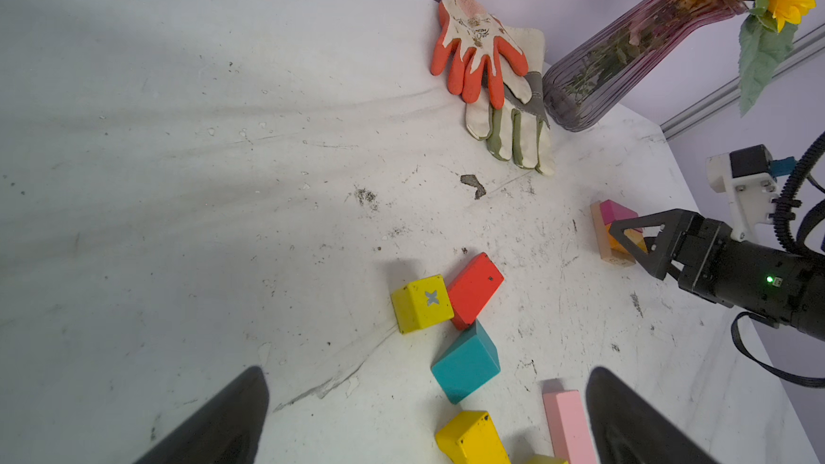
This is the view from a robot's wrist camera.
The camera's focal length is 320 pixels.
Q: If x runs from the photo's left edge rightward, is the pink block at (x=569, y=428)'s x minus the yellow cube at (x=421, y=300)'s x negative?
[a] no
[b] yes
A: a
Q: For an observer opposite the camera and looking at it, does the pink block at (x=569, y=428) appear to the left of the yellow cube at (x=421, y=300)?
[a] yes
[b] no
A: a
